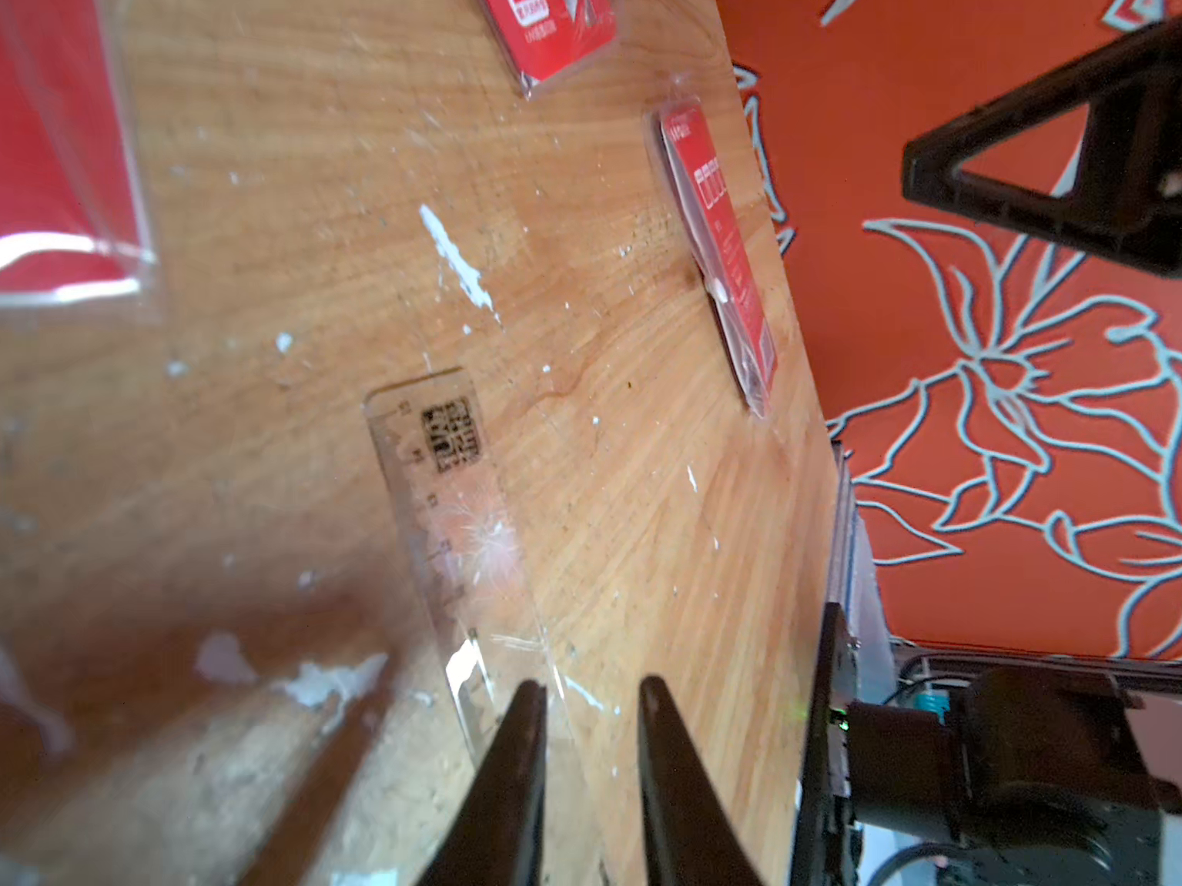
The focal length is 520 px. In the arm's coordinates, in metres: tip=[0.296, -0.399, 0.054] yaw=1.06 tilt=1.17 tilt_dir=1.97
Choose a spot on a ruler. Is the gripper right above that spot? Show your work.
Ruler: at (423, 419)
Spot straight below the gripper: (464, 688)
Offset right in the image: about -0.019 m
Offset up in the image: about 0.052 m
Image right, in the arm's axes = (cos(yaw), sin(yaw)) = (cos(1.06), sin(1.06)) = (0.489, 0.872)
Image up, in the arm's axes = (-sin(yaw), cos(yaw)) = (-0.872, 0.489)
Move = offset right * image right + offset up * image up = -0.019 * (0.489, 0.872) + 0.052 * (-0.872, 0.489) = (-0.055, 0.009) m
New position = tip + move = (0.296, -0.399) + (-0.055, 0.009) = (0.241, -0.390) m
Length of the move = sqrt((-0.055)^2 + 0.009^2) = 0.056 m
Lined up (within 0.02 m)? 0.056 >= 0.02, so no
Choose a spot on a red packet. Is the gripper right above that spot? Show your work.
Red packet: at (696, 175)
Spot straight below the gripper: (464, 688)
Offset right in the image: about 0.117 m
Offset up in the image: about 0.209 m
Image right, in the arm's axes = (cos(yaw), sin(yaw)) = (cos(1.06), sin(1.06)) = (0.489, 0.872)
Image up, in the arm's axes = (-sin(yaw), cos(yaw)) = (-0.872, 0.489)
Move = offset right * image right + offset up * image up = 0.117 * (0.489, 0.872) + 0.209 * (-0.872, 0.489) = (-0.125, 0.204) m
New position = tip + move = (0.296, -0.399) + (-0.125, 0.204) = (0.171, -0.195) m
Length of the move = sqrt((-0.125)^2 + 0.204^2) = 0.239 m
Lined up (within 0.02 m)? 0.239 >= 0.02, so no
